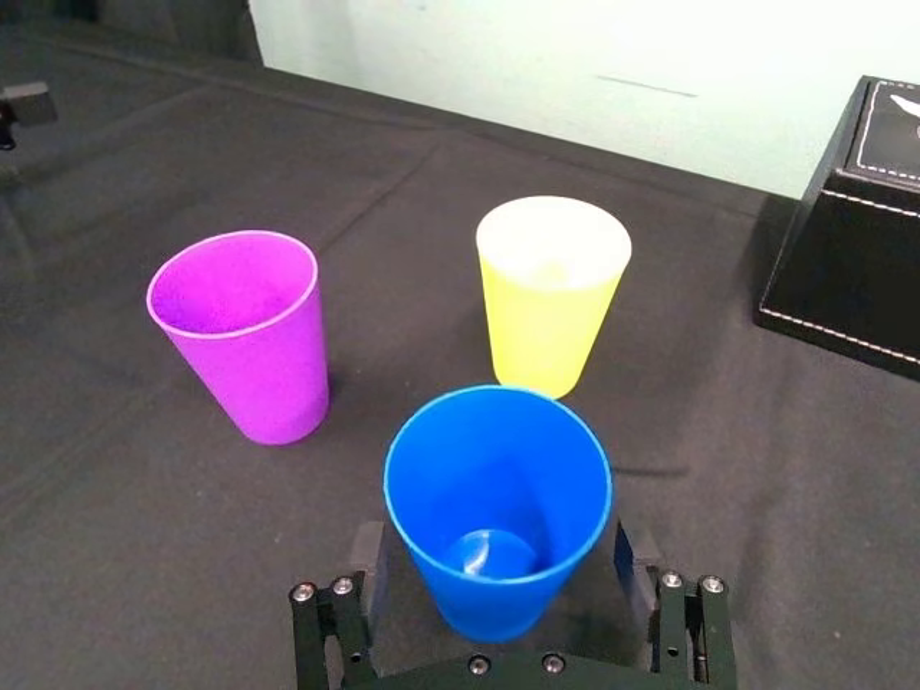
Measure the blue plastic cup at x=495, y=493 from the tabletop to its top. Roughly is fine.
8cm
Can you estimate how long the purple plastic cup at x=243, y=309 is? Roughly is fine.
9cm
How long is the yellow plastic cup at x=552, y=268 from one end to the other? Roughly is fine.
9cm
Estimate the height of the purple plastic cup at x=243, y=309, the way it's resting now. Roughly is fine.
8cm
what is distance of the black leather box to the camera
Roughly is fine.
28cm
